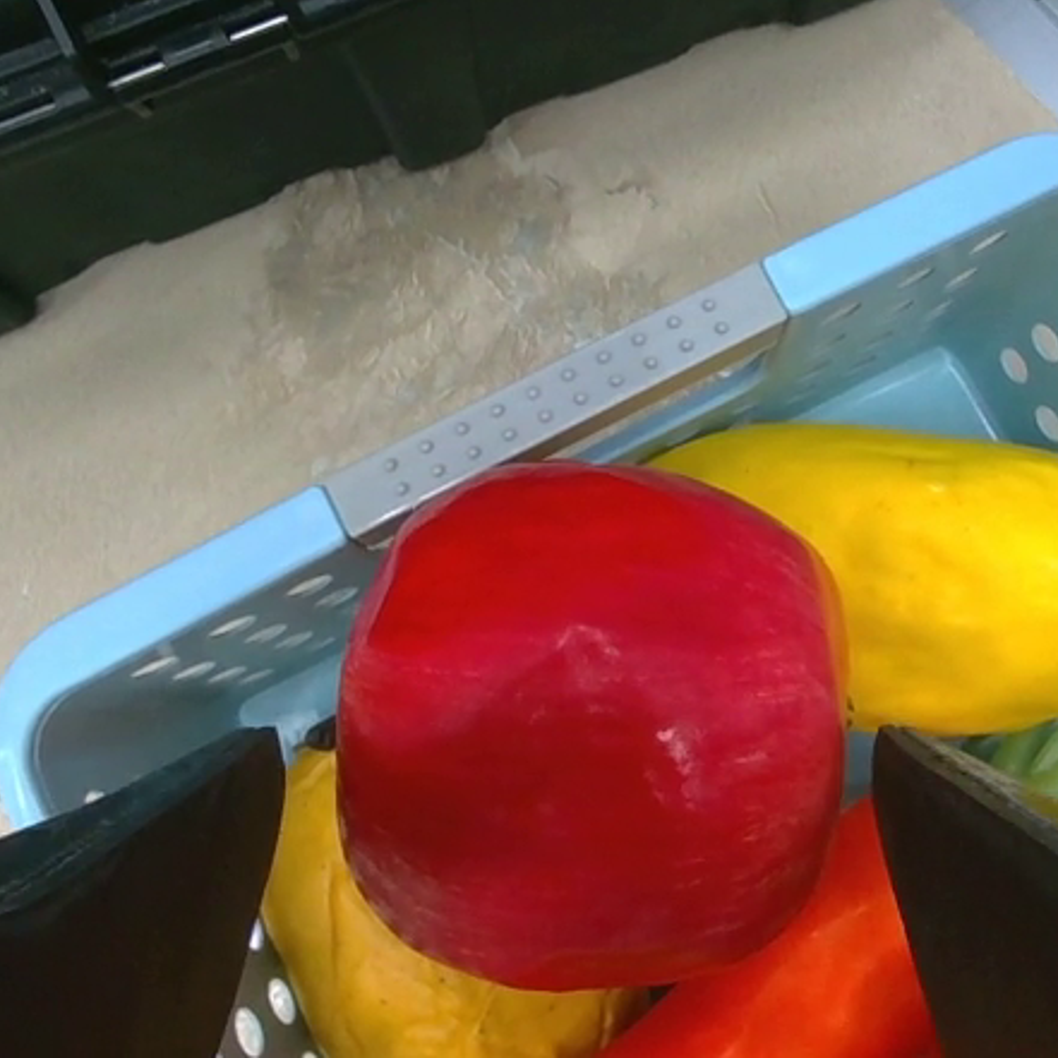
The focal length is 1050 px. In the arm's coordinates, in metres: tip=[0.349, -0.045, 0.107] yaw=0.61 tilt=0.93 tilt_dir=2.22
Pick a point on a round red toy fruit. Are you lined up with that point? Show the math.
Round red toy fruit: pixel (596, 656)
Spot straight below the gripper: (572, 751)
Gap right in the image ≈ 0.004 m
Gap up in the image ≈ 0.012 m
Image right, in the arm's axes = (cos(yaw), sin(yaw)) = (cos(0.61), sin(0.61)) = (0.820, 0.573)
Image up, in the arm's axes = (-sin(yaw), cos(yaw)) = (-0.573, 0.820)
Move = gap right · image right + gap up · image up = 0.004 · (0.820, 0.573) + 0.012 · (-0.573, 0.820) = (-0.004, 0.012) m
Target = tip + move = (0.349, -0.045) + (-0.004, 0.012) = (0.345, -0.033) m
Distance to move = √((-0.004)² + 0.012²) = 0.013 m
Lined up (within 0.02 m)? 0.013 < 0.02, so yes
